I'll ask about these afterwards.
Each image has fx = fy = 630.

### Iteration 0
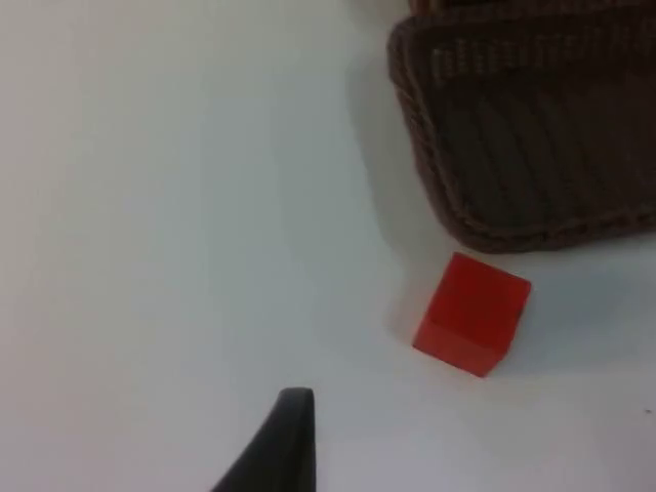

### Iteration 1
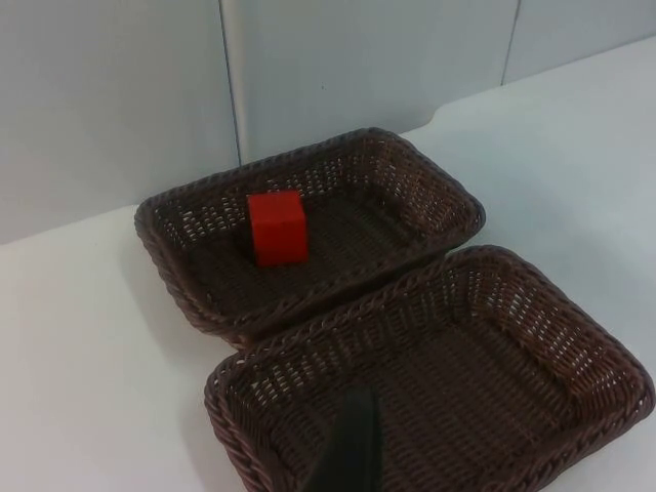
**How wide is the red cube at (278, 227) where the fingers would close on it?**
The red cube at (278, 227) has a width of 5.0 centimeters.

